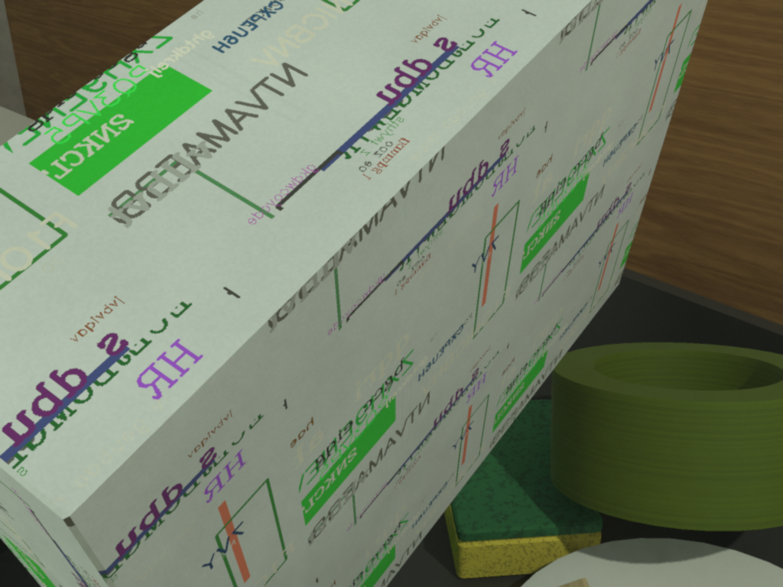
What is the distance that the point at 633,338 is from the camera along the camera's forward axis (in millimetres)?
505

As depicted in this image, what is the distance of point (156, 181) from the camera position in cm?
16.3

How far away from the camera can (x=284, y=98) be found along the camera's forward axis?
17.5cm

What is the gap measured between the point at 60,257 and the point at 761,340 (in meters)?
0.372

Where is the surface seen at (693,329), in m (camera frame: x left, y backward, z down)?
(-0.149, -0.475, 0.018)

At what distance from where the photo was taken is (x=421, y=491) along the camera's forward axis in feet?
0.916

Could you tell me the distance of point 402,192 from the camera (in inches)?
6.44

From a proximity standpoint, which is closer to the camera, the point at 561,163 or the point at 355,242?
the point at 355,242

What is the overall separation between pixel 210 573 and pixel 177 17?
3.603ft

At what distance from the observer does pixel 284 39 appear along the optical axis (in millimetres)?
186

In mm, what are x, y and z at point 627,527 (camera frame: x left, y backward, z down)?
(-106, -433, 105)

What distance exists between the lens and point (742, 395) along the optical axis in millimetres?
350

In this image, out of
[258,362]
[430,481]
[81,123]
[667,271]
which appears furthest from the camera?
[667,271]

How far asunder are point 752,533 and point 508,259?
260mm

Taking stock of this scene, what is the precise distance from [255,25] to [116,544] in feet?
0.333

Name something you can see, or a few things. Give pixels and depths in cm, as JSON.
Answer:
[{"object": "sponge", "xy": [518, 507], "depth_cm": 40.5}]

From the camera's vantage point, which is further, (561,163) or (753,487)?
(753,487)

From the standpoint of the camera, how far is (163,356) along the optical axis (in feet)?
0.467
